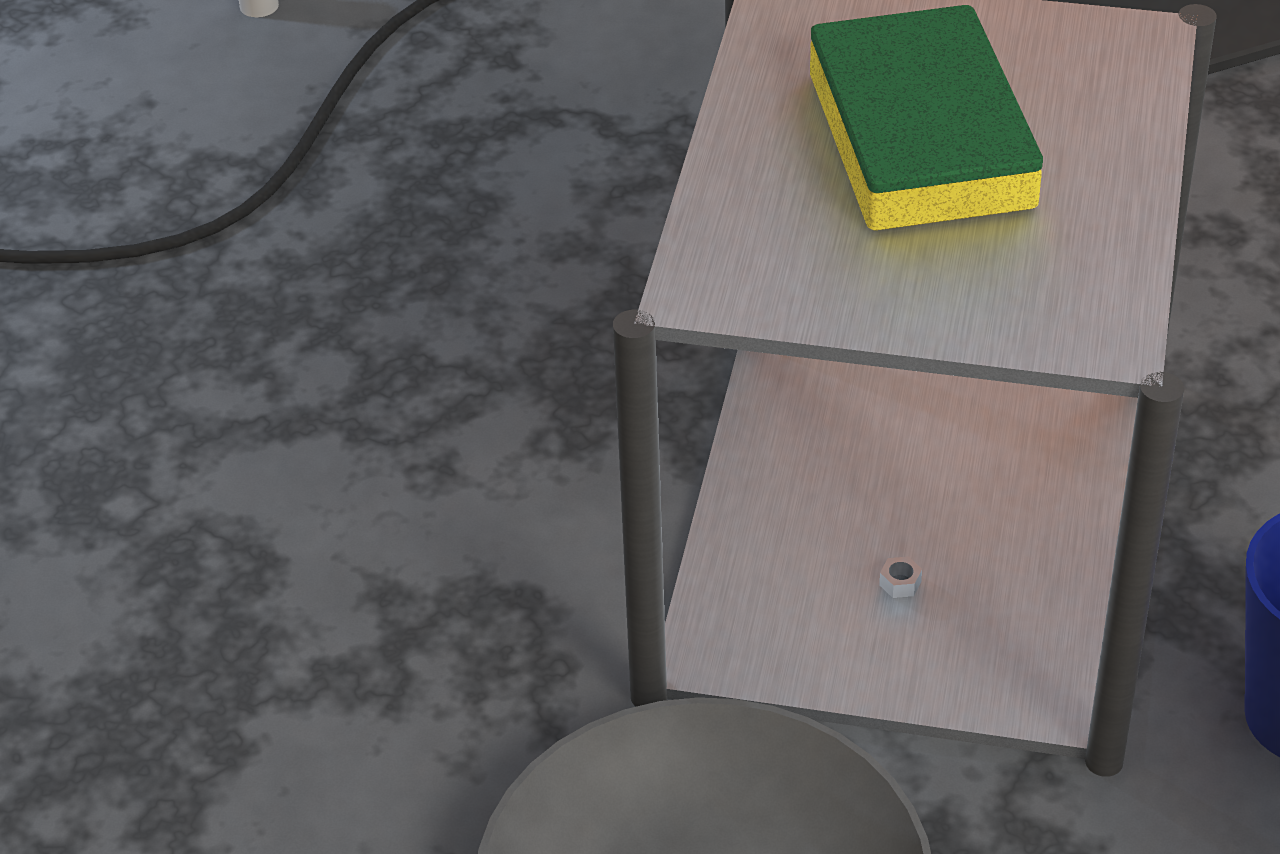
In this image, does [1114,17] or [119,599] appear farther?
[119,599]

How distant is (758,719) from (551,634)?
118 mm

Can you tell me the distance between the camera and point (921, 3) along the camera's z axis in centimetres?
109.5

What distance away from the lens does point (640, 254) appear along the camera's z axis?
1.312 meters

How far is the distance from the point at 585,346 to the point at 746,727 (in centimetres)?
26.9

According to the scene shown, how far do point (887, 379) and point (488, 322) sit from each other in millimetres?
199

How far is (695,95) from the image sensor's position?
140.4cm

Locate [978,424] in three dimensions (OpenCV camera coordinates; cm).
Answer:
(15.7, -0.1, 120.8)

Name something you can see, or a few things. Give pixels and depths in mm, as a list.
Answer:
- nut (900,569): 1140 mm

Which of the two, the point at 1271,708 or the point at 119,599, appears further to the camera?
the point at 119,599

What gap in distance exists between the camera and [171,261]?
1318 mm

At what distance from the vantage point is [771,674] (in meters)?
1.105

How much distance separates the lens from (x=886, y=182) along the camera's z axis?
38.31 inches

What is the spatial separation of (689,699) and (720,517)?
0.130 meters

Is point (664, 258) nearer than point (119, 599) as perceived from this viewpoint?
Yes

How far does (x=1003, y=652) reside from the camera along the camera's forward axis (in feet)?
3.641

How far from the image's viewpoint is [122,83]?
1426 millimetres

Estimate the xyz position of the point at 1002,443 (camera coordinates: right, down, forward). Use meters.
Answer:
(0.167, 0.008, 1.199)
